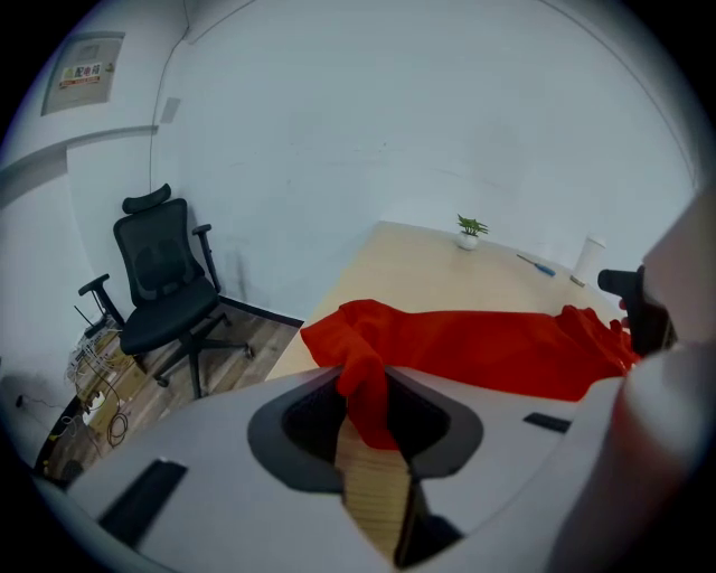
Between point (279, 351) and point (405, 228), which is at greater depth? point (279, 351)
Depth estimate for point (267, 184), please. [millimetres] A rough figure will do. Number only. 647
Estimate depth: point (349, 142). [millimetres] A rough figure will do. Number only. 514
